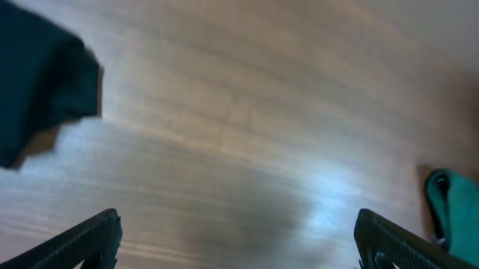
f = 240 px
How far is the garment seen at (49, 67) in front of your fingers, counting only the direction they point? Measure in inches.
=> 6.8 inches
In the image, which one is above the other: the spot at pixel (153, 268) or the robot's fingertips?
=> the robot's fingertips
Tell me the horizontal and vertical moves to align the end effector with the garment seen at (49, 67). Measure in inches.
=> left 7.5 inches, up 1.1 inches
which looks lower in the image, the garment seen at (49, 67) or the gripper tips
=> the gripper tips
